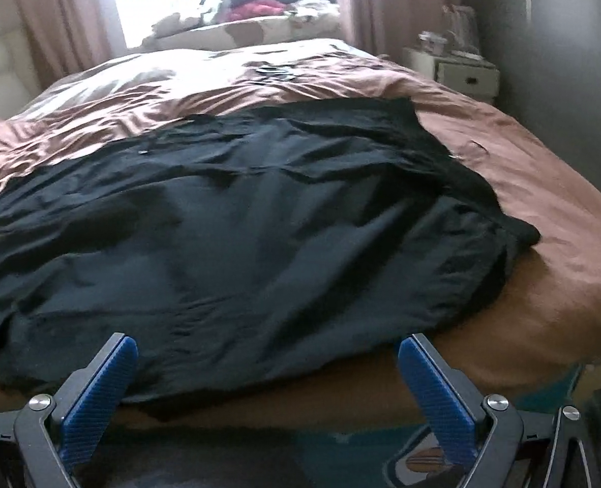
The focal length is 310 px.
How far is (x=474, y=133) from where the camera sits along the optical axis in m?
0.408

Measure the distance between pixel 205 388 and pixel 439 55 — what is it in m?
1.532

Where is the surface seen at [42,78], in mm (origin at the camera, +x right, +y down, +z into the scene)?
(-1408, -962, 1238)

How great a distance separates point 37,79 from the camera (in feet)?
4.025

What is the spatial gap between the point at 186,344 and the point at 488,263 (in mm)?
200

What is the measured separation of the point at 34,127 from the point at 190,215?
2.921ft

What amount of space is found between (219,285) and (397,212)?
13.9 cm

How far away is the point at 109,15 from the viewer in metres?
1.150

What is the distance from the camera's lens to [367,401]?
0.162 metres

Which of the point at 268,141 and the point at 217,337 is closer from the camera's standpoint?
the point at 217,337

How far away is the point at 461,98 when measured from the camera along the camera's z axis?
49.7 cm

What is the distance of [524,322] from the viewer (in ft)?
0.612

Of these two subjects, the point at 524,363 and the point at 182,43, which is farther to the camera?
the point at 182,43

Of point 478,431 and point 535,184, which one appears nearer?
point 478,431

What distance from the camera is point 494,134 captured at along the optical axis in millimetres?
411

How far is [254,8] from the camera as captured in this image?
129.3 centimetres

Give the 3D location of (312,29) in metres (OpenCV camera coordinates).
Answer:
(0.083, -1.021, 1.329)
